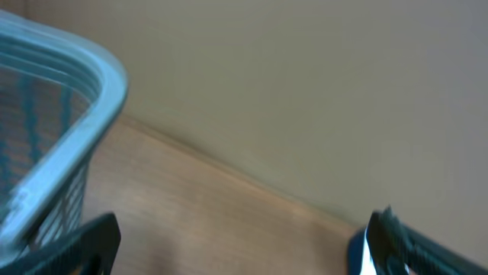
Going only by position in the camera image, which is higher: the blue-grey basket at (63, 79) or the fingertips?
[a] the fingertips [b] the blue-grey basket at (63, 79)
b
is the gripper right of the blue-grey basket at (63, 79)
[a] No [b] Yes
b
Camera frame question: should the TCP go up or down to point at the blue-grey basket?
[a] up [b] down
a
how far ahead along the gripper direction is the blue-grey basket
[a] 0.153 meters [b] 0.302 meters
a
